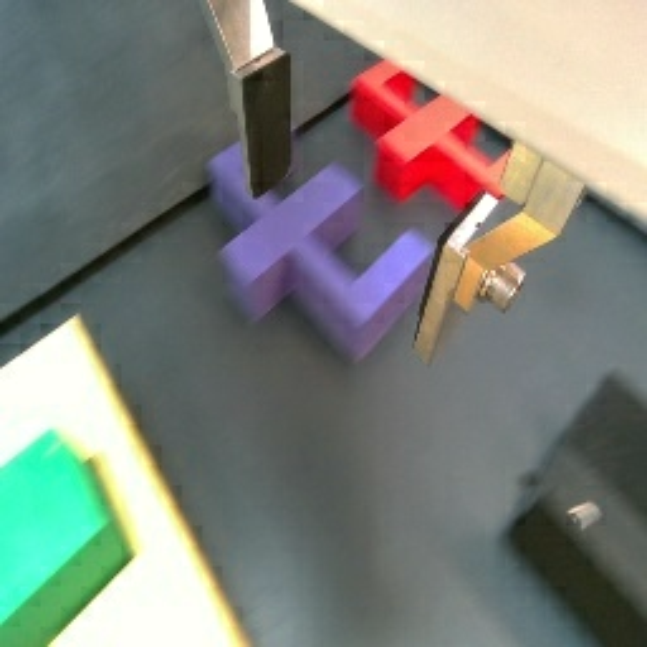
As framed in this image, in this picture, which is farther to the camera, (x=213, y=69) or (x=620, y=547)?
(x=213, y=69)

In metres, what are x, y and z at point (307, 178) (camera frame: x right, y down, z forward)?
(-0.007, -0.094, 0.334)

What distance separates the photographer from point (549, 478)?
21.6cm

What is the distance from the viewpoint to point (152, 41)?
0.29 meters

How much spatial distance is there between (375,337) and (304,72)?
0.21 meters

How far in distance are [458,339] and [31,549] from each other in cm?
23.7

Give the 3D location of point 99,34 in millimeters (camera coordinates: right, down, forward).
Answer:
(-148, -151, 269)

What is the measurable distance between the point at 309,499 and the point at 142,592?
0.09 m

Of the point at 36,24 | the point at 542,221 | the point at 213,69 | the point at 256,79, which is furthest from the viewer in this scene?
the point at 213,69

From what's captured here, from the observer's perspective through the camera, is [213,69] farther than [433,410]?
Yes

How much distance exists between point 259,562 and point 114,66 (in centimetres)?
26.4

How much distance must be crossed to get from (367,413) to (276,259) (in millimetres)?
92

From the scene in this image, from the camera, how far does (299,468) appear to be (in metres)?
0.22

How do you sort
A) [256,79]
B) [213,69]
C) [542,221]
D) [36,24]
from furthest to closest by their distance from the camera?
[213,69] > [36,24] > [256,79] > [542,221]

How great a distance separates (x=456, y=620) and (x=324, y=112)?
327 mm

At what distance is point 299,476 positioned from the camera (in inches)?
8.65

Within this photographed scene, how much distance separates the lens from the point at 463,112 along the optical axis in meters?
0.33

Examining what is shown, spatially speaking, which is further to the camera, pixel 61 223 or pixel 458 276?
pixel 61 223

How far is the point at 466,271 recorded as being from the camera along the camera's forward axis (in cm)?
10.2

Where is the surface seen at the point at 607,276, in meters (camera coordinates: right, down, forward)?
(0.218, -0.028, 0.293)

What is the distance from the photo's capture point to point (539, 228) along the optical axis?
91 millimetres

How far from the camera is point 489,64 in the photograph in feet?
0.20

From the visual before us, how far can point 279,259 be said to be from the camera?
253 millimetres
